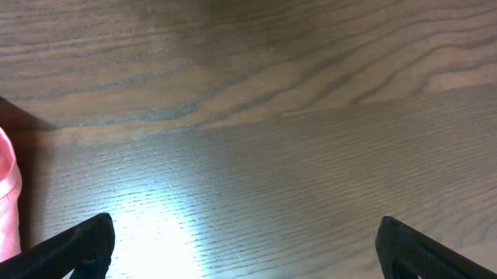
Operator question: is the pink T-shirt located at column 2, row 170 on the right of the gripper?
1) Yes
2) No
2) No

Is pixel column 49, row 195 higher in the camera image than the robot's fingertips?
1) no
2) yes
2) yes

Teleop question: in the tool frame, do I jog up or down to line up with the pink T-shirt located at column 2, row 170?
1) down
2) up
1) down

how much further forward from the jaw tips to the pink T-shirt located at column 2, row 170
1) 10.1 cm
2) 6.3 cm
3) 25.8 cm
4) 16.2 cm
1) 10.1 cm

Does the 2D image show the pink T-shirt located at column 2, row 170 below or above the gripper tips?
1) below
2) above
2) above

